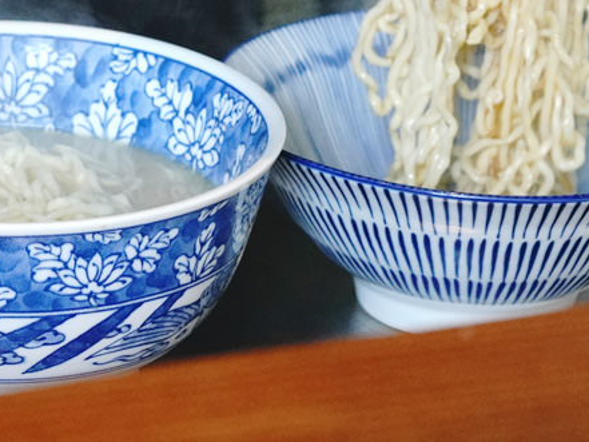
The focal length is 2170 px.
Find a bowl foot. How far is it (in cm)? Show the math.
Pixel: (441, 311)
Edges: (358, 303), (574, 301)
Apparent size = sqrt((574 - 358)^2 + (303 - 301)^2) = 216 px
Physical size ≈ 8.1 cm
Distance from the camera = focal length * physical size / apparent size = 2170 * 8.1 / 216 = 81.4 cm
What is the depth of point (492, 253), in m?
0.766
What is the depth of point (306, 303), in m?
0.843
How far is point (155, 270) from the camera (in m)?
0.711
